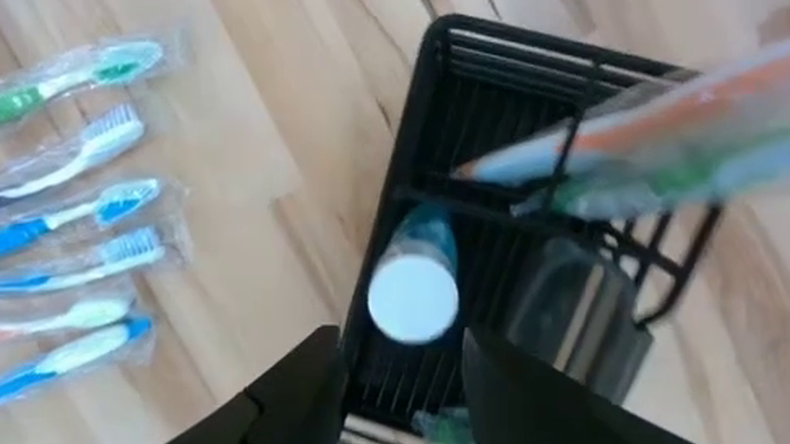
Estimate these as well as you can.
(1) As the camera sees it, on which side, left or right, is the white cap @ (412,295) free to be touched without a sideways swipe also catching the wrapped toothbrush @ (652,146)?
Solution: left
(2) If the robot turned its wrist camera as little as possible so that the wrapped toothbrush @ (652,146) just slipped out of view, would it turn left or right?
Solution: left
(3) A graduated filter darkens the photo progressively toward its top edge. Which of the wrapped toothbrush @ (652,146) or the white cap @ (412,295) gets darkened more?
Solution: the wrapped toothbrush
